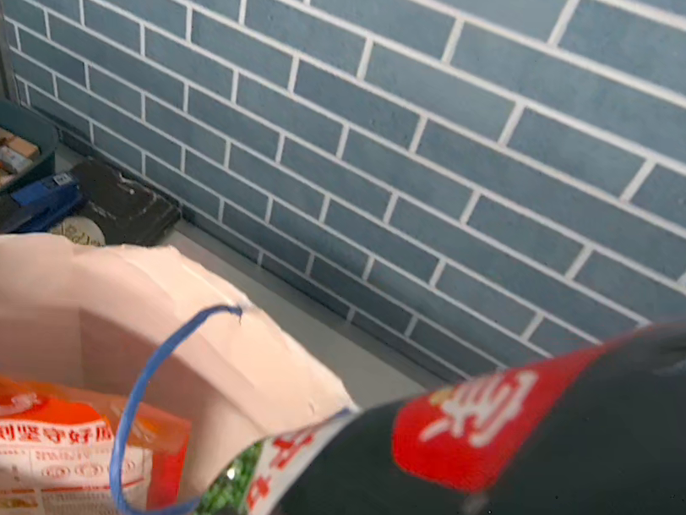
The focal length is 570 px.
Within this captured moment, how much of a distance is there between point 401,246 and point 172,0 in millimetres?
325

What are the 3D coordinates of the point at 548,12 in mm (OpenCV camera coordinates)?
(138, -159, 415)

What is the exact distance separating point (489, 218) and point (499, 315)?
100 mm

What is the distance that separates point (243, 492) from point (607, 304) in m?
0.485

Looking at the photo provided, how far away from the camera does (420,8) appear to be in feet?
1.463

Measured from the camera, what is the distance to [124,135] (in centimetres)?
68.2

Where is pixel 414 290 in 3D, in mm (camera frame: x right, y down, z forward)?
(67, 29, 612)

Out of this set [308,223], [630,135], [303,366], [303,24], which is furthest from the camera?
[308,223]

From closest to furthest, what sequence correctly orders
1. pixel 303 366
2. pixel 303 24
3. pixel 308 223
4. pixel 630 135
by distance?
pixel 303 366 → pixel 630 135 → pixel 303 24 → pixel 308 223

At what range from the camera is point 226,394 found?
31.5 cm

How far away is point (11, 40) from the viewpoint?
26.55 inches

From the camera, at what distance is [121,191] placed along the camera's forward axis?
675 mm

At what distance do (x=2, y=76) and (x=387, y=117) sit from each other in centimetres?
55.0

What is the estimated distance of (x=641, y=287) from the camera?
19.80 inches

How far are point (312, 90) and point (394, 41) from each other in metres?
0.094

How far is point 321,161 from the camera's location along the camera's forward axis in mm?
571

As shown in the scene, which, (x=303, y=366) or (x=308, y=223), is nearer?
(x=303, y=366)

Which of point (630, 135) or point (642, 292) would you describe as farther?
point (642, 292)

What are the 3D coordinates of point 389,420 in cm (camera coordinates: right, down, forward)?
(0.6, 2.3, 9.5)

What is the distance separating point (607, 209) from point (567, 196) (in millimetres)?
28

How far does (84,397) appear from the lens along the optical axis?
257 millimetres

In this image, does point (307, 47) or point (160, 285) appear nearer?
point (160, 285)

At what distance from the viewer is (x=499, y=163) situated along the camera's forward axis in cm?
49.3
